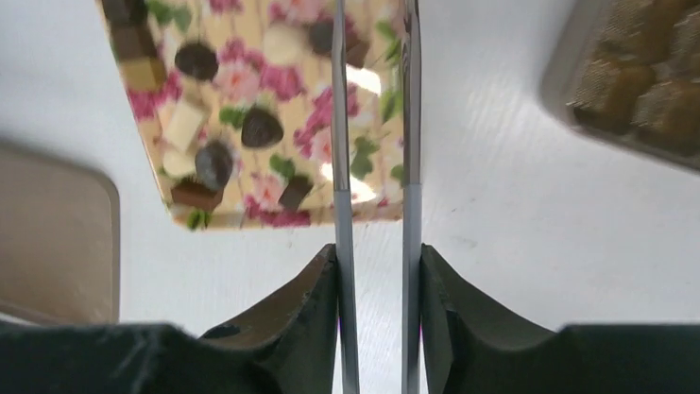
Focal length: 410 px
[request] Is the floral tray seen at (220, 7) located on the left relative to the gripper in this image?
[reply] Yes
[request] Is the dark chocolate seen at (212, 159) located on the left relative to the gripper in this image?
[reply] Yes
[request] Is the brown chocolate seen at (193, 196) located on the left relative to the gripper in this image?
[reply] Yes
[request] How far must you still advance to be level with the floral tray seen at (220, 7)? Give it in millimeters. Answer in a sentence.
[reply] The approach depth from the fingertips to the floral tray seen at (220, 7) is about 202 millimeters.
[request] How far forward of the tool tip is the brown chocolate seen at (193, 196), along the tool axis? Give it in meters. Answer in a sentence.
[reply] The approach depth from the fingertips to the brown chocolate seen at (193, 196) is about 0.127 meters.
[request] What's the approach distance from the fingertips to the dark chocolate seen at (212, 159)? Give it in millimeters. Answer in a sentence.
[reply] The forward distance from the fingertips along the gripper's pointing direction to the dark chocolate seen at (212, 159) is 138 millimeters.
